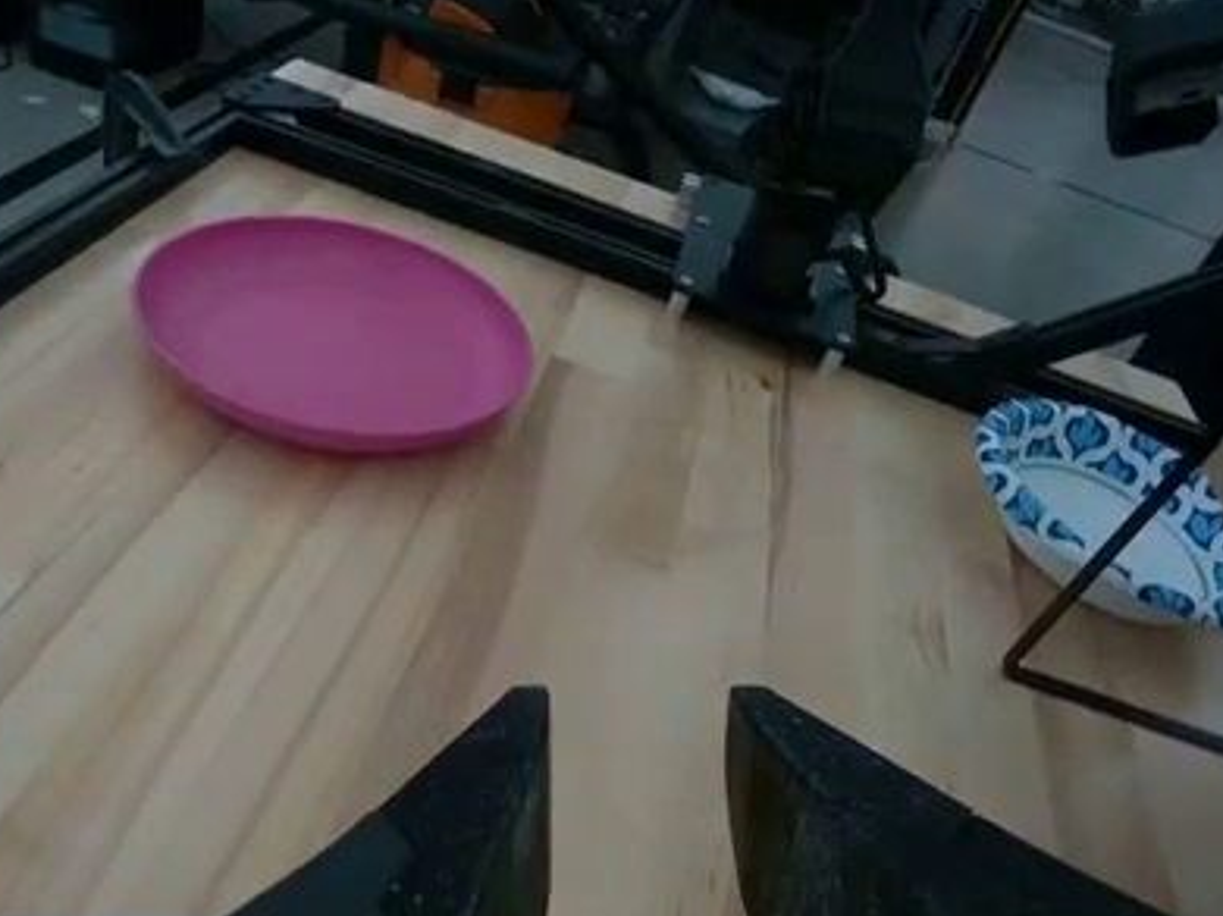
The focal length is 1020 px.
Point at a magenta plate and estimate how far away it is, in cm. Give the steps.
Position in the image: (327, 330)
Opposite edges: (145, 334), (525, 334)
Span in pixels = 525 − 145 = 380 px
True span ≈ 19.0 cm
Depth = focal length × true span ÷ span in pixels = 1020 × 19.0 ÷ 380 = 51.0 cm
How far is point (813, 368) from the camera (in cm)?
66.3
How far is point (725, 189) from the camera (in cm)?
70.9
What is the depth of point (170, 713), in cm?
34.6
